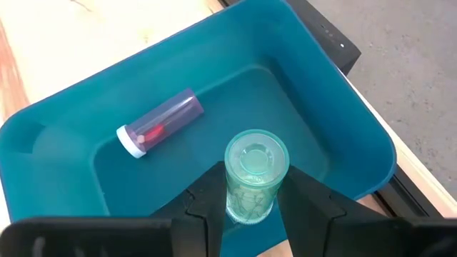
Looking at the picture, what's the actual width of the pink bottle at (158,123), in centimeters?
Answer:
About 2.3 centimeters, judging by the image.
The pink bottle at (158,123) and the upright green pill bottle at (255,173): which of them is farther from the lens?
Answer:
The more distant is the pink bottle.
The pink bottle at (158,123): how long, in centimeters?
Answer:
My estimate is 6.3 centimeters.
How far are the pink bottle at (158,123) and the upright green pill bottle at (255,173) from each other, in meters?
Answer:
Around 0.116 meters.
